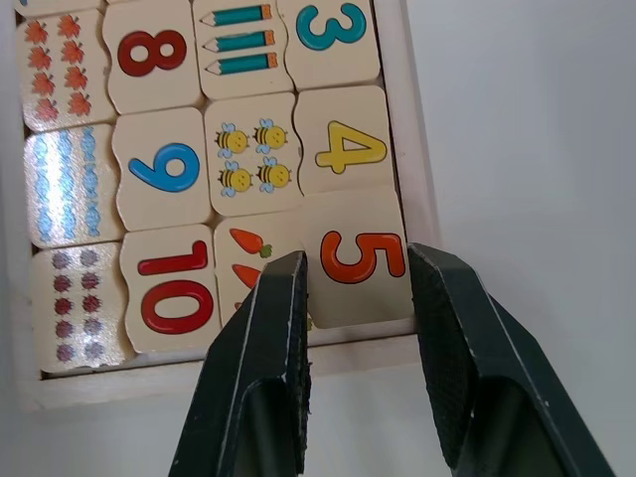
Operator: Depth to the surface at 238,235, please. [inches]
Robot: 4.5
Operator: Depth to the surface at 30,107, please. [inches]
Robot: 4.6
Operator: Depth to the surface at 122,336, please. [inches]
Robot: 4.5
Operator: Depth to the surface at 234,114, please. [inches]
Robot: 4.5
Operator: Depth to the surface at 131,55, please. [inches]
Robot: 4.6
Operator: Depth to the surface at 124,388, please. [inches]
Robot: 4.6
